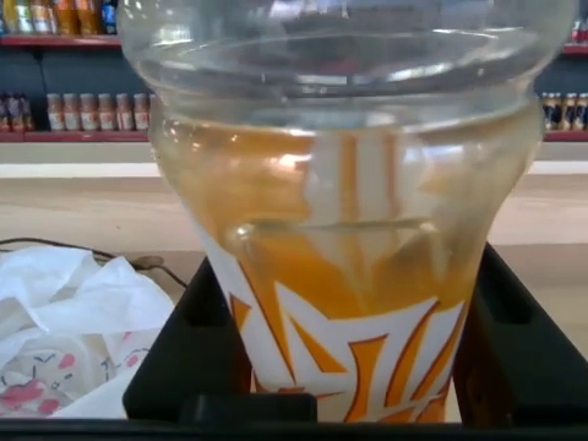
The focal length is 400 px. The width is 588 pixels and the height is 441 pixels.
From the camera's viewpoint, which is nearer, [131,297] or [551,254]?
[131,297]

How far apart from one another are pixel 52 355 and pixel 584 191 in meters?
0.736

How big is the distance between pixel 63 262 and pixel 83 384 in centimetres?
11.3

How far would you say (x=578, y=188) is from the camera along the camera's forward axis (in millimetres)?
590

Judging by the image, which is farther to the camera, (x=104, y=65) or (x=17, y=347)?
(x=104, y=65)

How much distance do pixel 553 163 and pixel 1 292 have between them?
643 millimetres

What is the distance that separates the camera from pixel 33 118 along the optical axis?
1972mm

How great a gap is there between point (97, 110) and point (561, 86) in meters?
2.219

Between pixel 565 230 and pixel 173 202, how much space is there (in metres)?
0.623

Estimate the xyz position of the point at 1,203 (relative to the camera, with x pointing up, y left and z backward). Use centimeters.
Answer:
(2.4, 42.5, -60.2)

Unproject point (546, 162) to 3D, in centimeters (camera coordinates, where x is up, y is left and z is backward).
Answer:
(7.8, -34.1, -51.9)

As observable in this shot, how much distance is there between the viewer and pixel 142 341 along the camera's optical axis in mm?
361

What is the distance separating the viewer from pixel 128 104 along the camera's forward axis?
73.74 inches

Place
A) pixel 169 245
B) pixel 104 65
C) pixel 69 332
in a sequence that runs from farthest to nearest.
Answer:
pixel 104 65, pixel 169 245, pixel 69 332

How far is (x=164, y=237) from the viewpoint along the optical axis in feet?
2.082

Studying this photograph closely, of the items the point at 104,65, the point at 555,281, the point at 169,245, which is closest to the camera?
the point at 555,281

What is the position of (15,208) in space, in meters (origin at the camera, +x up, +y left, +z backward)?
(0.017, 0.408, -0.606)

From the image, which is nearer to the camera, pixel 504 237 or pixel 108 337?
pixel 108 337

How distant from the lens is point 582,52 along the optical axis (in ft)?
5.709

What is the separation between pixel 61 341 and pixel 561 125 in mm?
2150

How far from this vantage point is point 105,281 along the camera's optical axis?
0.366 m

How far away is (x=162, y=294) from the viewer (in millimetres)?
369

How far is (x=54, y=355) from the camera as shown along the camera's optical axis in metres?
0.400
